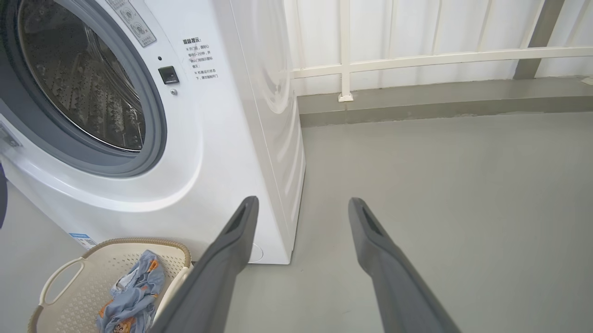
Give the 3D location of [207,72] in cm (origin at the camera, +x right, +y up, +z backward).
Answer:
(-10.6, 11.0, -27.2)

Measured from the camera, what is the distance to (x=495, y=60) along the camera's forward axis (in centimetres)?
94.6

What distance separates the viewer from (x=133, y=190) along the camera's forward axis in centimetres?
44.6

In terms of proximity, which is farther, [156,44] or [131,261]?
[131,261]

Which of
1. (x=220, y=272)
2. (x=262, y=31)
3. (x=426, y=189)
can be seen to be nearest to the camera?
(x=220, y=272)

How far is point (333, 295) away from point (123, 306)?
0.427m

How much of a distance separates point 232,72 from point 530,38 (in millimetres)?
1284

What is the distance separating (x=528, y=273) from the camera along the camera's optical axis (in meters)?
0.437

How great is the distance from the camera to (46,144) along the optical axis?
1.306 feet

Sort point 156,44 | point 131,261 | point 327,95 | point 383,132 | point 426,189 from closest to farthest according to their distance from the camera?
point 156,44 < point 131,261 < point 426,189 < point 383,132 < point 327,95

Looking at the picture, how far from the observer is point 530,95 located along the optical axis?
0.908m

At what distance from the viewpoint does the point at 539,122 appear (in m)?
0.852

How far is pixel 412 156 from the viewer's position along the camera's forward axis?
0.809 metres

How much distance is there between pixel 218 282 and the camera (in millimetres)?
65

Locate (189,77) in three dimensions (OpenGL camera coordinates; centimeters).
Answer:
(-13.0, 10.7, -27.8)

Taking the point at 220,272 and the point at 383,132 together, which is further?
the point at 383,132

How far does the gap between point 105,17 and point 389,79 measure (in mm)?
1163

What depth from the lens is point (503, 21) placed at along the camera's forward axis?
901mm

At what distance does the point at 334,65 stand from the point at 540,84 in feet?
3.036

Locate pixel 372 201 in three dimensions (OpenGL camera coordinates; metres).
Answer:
(0.220, -0.106, -0.665)

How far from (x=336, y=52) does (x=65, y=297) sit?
1185mm

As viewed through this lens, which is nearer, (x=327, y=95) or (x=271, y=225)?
(x=271, y=225)

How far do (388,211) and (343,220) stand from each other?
128mm
